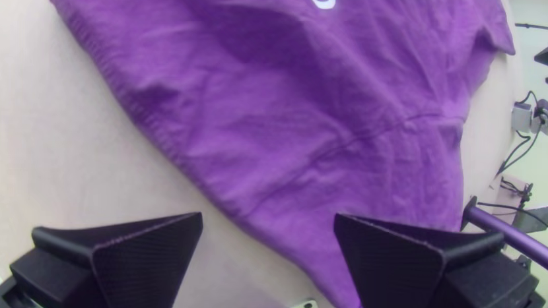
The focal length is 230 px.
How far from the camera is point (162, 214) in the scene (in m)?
0.115

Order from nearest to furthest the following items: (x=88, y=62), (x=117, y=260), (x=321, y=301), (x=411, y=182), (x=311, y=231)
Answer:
1. (x=117, y=260)
2. (x=88, y=62)
3. (x=311, y=231)
4. (x=411, y=182)
5. (x=321, y=301)

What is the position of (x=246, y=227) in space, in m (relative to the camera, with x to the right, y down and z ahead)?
(-0.015, 0.039, 0.116)

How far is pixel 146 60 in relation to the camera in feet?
0.298

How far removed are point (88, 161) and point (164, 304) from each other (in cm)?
8.5

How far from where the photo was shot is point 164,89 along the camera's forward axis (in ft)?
0.299

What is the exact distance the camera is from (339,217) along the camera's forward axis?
0.099 m

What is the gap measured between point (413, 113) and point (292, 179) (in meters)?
0.106

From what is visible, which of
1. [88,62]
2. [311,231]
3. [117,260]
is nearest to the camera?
[117,260]

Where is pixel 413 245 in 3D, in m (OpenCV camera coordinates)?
(0.039, 0.025, 0.050)

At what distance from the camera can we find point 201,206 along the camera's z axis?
12.2 centimetres

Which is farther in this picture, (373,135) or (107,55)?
(373,135)

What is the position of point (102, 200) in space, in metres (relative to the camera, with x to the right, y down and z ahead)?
(-0.097, 0.026, 0.101)

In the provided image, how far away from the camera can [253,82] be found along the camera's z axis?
0.353 ft

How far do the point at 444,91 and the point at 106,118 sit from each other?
0.812ft

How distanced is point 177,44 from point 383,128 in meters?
0.129

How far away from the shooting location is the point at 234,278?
0.141m

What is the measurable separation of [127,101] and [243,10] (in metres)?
0.072

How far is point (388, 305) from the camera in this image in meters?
0.059

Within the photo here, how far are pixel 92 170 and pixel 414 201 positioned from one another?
8.61 inches

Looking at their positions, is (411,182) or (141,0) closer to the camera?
(141,0)

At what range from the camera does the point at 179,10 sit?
0.300 feet

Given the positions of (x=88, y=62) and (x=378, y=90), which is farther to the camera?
(x=378, y=90)
